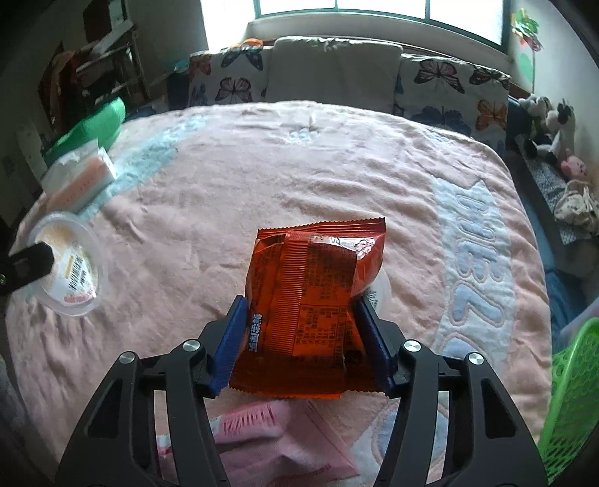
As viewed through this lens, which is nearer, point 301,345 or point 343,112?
point 301,345

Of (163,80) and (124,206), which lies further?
(163,80)

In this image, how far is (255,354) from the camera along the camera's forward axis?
101 mm

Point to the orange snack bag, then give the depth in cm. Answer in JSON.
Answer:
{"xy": [310, 299], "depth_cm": 11.0}

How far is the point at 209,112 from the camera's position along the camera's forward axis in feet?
1.37

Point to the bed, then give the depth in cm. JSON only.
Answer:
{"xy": [224, 180], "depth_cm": 24.9}

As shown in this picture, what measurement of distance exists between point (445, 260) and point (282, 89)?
1.04m

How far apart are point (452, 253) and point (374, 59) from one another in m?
0.93

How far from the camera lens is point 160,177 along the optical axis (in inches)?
10.84

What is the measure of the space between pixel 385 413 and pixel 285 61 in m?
1.17

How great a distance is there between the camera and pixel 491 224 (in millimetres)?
186

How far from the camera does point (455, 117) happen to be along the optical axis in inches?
27.09

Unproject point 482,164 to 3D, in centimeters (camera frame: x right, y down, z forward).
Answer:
(27.1, -11.5, 25.3)

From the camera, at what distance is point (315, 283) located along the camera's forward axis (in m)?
0.11

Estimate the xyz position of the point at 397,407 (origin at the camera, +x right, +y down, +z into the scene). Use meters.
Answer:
(0.059, 0.102, 0.106)

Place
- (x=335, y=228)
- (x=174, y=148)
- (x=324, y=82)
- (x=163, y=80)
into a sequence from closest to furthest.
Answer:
(x=335, y=228)
(x=174, y=148)
(x=324, y=82)
(x=163, y=80)

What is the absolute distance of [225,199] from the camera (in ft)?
0.74

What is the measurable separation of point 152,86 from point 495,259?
1907mm

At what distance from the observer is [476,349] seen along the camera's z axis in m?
0.12
